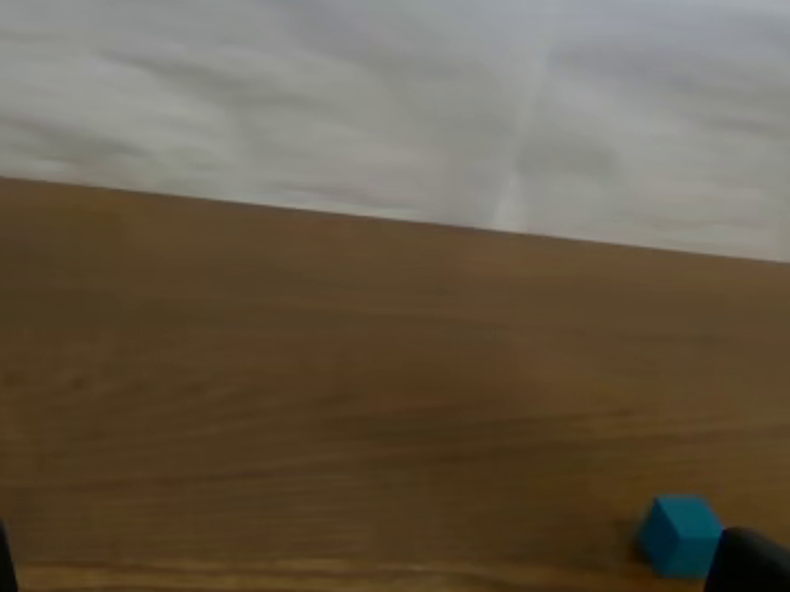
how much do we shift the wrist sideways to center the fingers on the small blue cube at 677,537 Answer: right: 0.139m
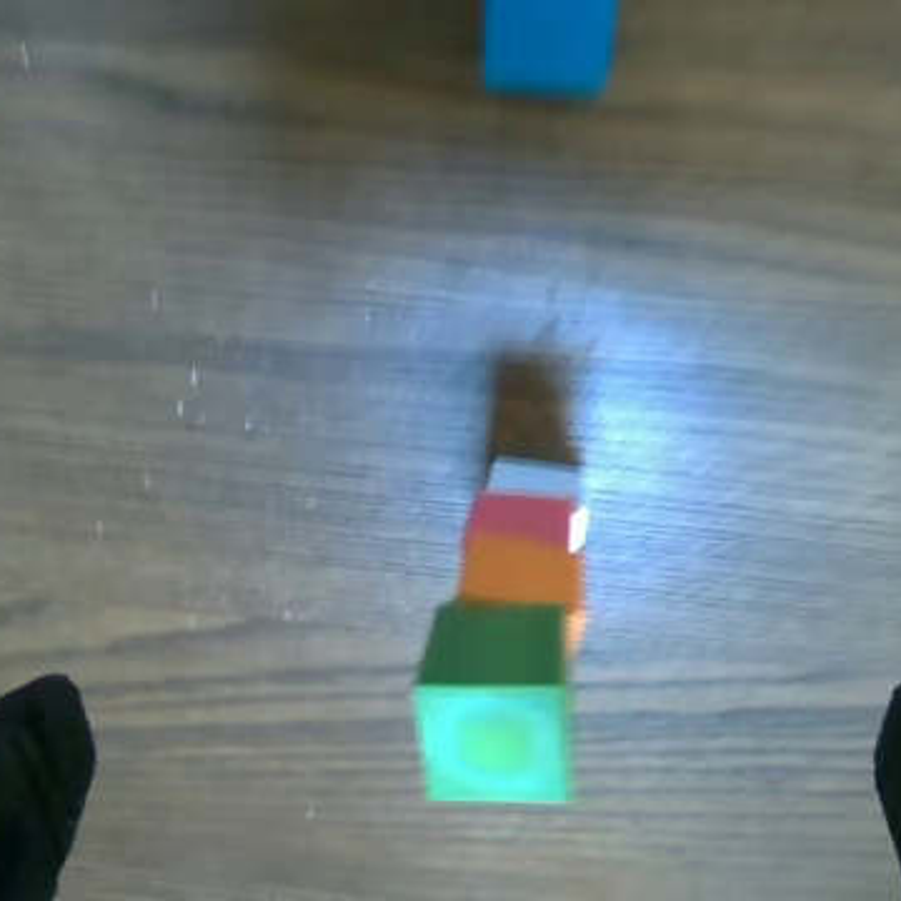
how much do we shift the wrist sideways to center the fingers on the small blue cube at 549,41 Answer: right: 0.012m
